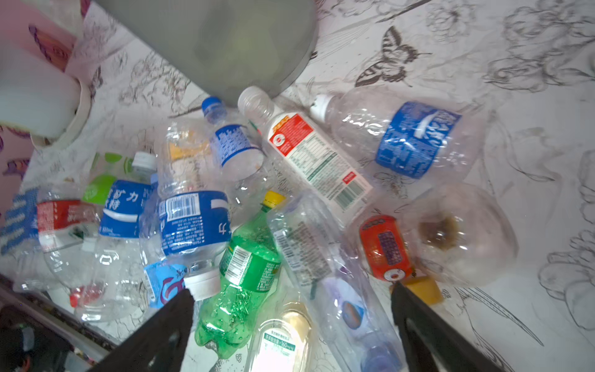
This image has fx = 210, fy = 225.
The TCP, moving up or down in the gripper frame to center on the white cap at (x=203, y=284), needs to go 7.3 centimetres down.
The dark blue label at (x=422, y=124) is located 17.3 centimetres from the end effector's fingertips.
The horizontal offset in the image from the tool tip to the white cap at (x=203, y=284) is 8.1 centimetres left.
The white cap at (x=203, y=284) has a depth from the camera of 18.8 centimetres.
